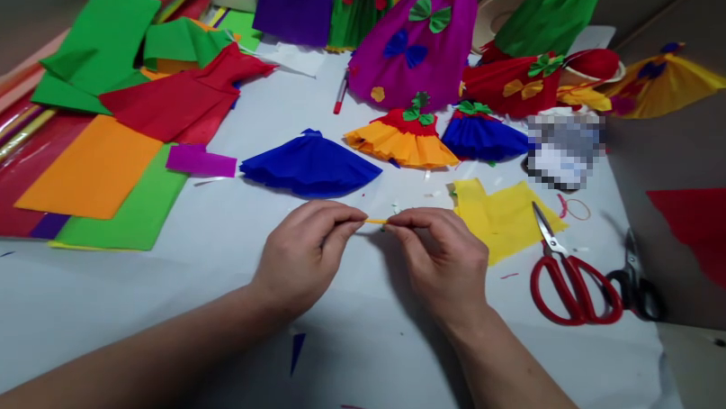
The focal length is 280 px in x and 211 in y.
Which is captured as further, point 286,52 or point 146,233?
point 286,52

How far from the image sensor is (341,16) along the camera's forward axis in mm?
344

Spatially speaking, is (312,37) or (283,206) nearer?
(283,206)

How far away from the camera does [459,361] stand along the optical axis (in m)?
0.272

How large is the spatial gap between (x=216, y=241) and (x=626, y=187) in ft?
1.784

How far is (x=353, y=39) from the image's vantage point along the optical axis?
15.35 inches

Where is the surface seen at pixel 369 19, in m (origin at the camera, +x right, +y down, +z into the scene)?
(0.010, -0.365, 0.359)

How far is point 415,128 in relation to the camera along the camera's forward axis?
14.17 inches

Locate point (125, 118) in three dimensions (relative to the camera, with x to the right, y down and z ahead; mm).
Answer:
(-262, -125, 286)

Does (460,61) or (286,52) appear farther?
(286,52)

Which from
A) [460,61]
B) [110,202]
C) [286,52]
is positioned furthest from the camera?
[286,52]

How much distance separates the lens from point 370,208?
1.082 feet

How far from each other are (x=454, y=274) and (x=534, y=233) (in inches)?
7.31

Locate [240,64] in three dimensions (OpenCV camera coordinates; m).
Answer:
(-0.168, -0.252, 0.340)

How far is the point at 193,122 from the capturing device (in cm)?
31.3

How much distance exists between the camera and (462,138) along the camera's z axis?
13.94 inches

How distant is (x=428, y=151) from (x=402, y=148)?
0.035 m

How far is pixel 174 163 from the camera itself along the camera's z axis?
289 millimetres

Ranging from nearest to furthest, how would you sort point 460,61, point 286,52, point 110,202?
point 110,202, point 460,61, point 286,52

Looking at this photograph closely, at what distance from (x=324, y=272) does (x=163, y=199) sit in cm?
19.2

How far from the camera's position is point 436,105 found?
37.0 centimetres

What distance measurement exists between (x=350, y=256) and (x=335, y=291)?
44 millimetres

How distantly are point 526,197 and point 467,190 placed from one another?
89mm
